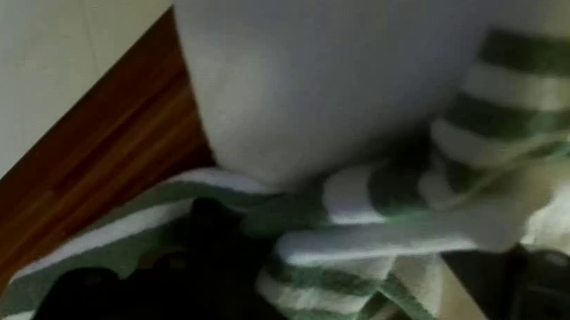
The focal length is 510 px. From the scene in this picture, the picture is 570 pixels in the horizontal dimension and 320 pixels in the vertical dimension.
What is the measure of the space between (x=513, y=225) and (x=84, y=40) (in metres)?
0.31

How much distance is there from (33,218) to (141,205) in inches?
2.17

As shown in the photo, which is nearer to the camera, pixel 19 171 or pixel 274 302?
pixel 274 302

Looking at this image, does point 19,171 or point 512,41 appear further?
point 19,171

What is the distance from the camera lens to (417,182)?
0.351ft

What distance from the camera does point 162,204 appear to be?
15.4 cm

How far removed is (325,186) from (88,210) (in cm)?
9.7

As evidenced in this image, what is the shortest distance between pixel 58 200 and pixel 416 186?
0.13 metres

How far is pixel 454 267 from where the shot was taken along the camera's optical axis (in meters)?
0.16

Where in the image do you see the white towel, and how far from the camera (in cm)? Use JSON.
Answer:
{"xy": [390, 69], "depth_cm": 10.4}

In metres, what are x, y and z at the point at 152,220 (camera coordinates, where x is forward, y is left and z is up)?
(0.155, 0.041, -0.019)

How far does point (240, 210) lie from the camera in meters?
0.14

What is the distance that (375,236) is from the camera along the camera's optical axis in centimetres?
12.0

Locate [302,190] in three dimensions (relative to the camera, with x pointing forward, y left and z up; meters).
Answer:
(0.127, -0.004, -0.008)

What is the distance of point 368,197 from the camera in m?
0.11

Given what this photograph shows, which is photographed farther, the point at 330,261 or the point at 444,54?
the point at 330,261

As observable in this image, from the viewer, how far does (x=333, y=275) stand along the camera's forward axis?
0.454 ft

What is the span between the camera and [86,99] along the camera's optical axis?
168mm
